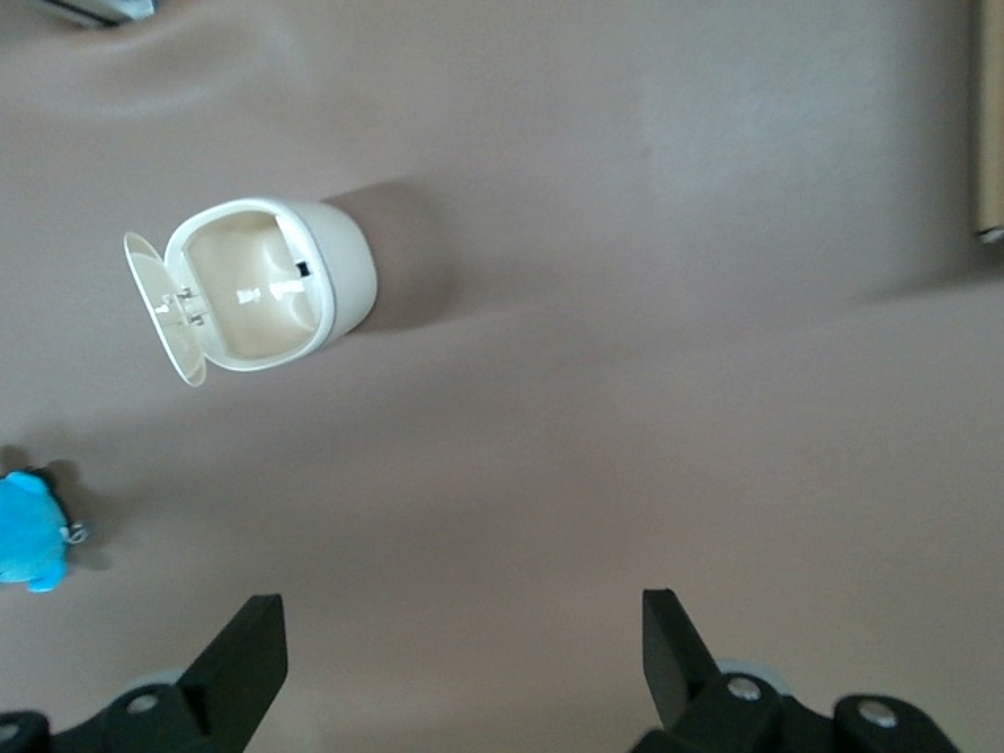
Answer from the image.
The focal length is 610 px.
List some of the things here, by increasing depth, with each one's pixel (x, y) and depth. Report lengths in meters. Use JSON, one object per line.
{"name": "white plastic container", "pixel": [256, 283], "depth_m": 0.561}
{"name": "blue plush toy", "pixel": [35, 531], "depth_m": 0.689}
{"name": "silver metal object", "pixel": [77, 532], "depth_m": 0.736}

